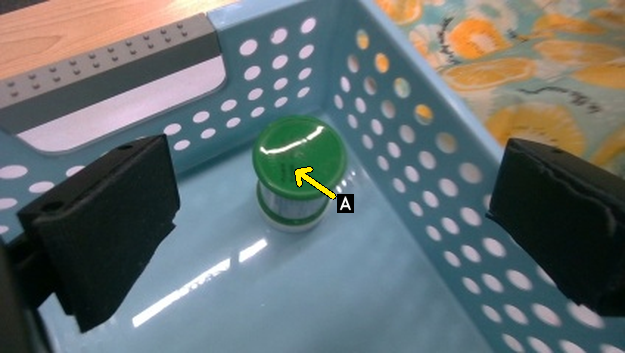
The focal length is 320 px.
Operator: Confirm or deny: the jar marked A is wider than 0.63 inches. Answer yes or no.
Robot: Yes
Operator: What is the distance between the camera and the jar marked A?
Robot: 5.2 inches
